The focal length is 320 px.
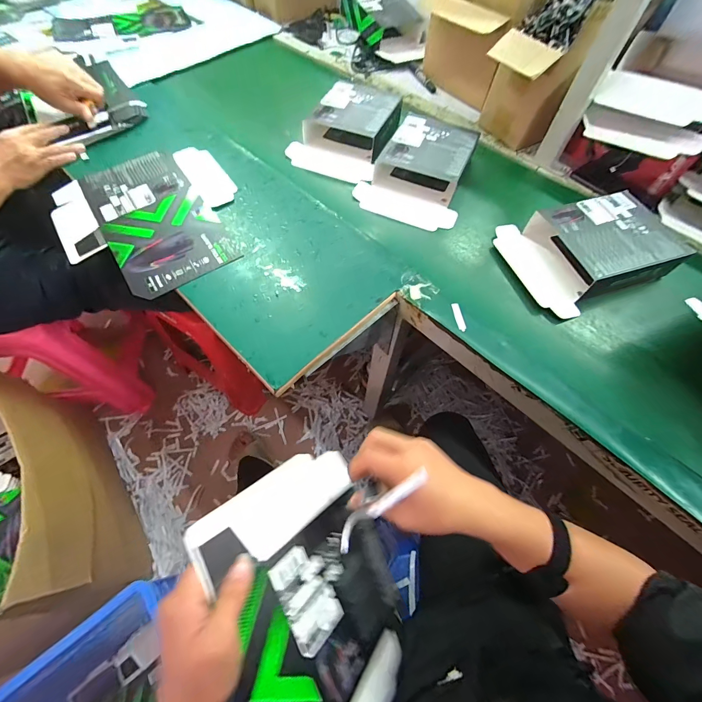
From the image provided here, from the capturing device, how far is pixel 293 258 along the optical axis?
0.557 meters

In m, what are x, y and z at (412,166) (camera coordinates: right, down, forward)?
(0.116, -0.344, 0.602)

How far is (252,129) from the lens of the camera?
2.438 feet

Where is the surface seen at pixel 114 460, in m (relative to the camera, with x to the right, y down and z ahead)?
(-0.805, 0.375, 1.099)

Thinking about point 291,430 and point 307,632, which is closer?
point 307,632

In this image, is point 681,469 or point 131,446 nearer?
point 681,469

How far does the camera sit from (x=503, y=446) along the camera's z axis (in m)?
1.176

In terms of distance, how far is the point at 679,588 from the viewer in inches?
12.11

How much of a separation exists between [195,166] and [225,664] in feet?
2.559

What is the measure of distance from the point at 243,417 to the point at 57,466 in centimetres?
55.6

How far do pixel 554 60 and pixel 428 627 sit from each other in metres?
0.971

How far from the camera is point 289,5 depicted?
0.990 meters

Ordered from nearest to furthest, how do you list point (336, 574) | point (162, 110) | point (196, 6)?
point (336, 574), point (162, 110), point (196, 6)

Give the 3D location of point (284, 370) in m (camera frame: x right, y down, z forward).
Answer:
(-0.093, 0.028, 0.455)

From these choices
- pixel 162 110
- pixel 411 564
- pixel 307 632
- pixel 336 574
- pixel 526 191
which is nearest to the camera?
pixel 307 632

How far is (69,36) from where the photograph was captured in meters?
0.916

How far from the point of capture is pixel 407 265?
540 millimetres

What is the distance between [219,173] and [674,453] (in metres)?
0.873

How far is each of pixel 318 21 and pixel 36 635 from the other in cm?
169.9

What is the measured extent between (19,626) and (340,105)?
1.170 metres

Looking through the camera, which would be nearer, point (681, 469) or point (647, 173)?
point (681, 469)

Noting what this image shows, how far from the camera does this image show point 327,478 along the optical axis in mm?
413

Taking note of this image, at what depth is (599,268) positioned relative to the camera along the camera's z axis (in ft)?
1.642
